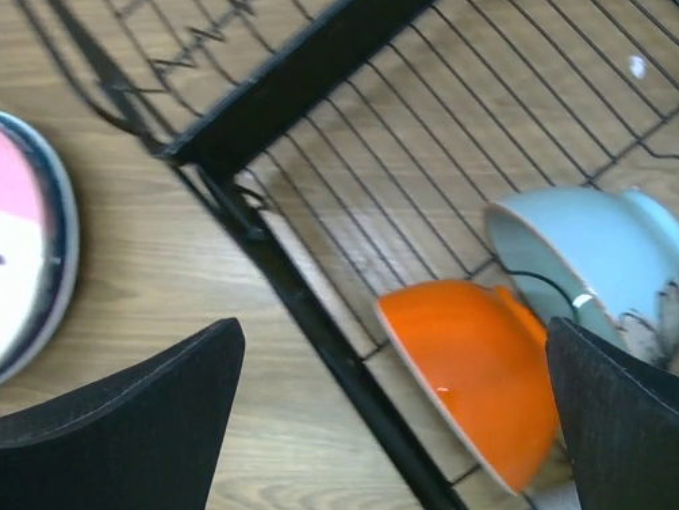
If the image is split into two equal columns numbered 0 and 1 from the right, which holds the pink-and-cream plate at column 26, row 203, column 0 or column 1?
column 1
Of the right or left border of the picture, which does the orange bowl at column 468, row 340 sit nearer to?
right
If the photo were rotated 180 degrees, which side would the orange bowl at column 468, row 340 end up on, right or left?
left
